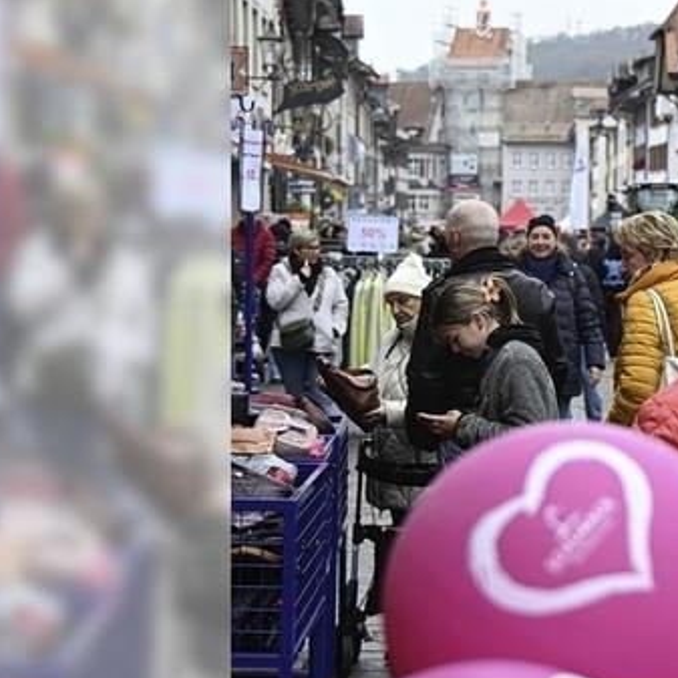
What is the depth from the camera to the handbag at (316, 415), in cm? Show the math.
Opposite edges: (297, 396), (331, 434)
Real size across the line of sight ≈ 18.1 cm
Apparent size = √((331 − 297)² + (434 − 396)²) = 51 px
Focal length ≈ 2040 px
Depth = focal length × real size ÷ apparent size = 2040 × 18.1 ÷ 51 = 724.0 cm
